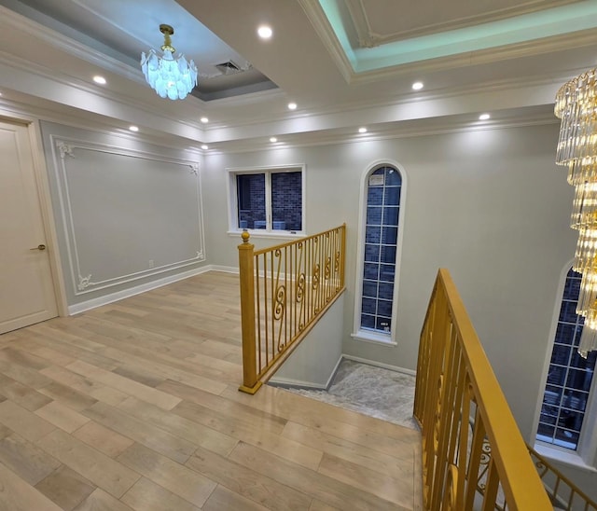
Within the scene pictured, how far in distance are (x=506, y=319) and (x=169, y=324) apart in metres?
4.46

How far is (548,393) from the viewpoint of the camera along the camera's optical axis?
12.5 ft

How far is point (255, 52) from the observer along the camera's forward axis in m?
2.32

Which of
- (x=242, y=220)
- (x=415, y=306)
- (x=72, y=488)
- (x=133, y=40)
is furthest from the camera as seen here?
(x=242, y=220)

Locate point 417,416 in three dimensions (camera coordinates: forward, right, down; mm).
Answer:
(2117, 932, 1261)

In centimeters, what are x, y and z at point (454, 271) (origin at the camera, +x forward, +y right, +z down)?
(393, 227, 24)

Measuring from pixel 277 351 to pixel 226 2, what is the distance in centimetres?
271

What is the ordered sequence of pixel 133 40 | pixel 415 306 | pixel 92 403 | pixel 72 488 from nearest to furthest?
pixel 72 488 → pixel 92 403 → pixel 133 40 → pixel 415 306

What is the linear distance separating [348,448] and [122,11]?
3879mm

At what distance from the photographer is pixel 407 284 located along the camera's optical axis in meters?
4.24

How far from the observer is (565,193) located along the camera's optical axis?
331 centimetres

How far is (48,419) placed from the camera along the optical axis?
1.80 m

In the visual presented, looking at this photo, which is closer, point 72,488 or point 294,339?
point 72,488

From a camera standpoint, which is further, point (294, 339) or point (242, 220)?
point (242, 220)

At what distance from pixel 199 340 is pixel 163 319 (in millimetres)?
791

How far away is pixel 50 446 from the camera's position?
1614 millimetres

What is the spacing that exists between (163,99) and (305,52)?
213 cm

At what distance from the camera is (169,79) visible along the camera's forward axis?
242 cm

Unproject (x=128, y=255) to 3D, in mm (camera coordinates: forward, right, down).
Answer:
(4035, -2542, 7)

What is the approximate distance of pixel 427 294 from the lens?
4.12 meters

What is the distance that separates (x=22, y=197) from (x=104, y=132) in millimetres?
1268

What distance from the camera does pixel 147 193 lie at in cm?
424

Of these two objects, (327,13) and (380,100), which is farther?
(380,100)
